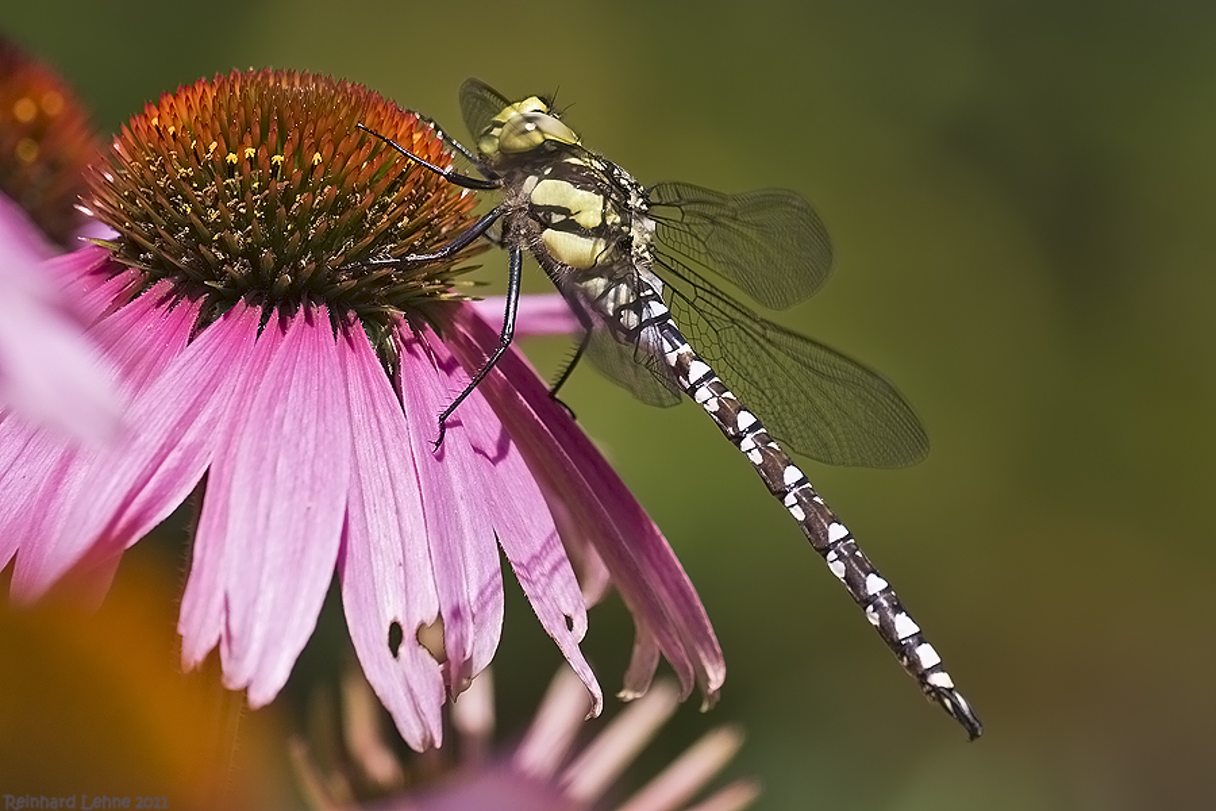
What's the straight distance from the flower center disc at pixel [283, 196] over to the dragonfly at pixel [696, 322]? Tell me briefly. roughly 2.0 inches
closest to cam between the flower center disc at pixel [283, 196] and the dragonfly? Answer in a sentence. The flower center disc is closest.
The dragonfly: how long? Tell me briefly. 3.3 inches or so.
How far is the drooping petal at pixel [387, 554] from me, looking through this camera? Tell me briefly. Roughly 5.4 inches from the viewpoint.
